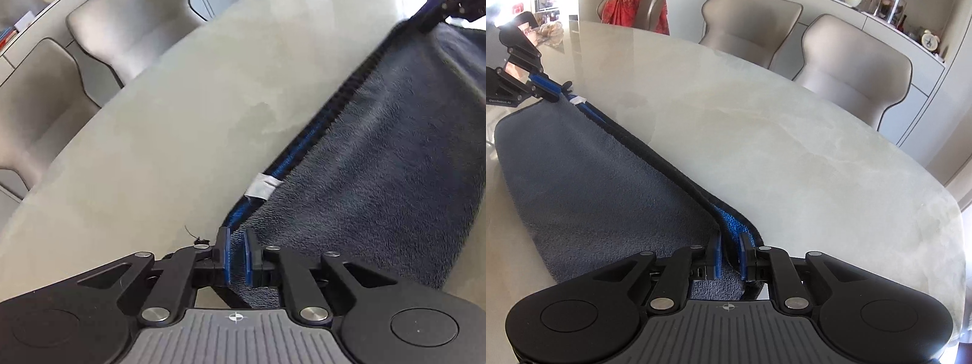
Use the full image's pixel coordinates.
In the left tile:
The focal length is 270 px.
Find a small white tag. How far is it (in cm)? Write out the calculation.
Pixel: (262, 186)
Opposite edges: (256, 198), (270, 176)
Apparent span = √((270 - 256)² + (198 - 176)²) = 26 px
True span ≈ 2.0 cm
Distance = focal length · true span / apparent span = 270 · 2.0 / 26 = 20.8 cm
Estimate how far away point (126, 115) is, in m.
0.344
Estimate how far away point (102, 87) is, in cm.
88.2
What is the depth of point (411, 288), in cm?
6.2
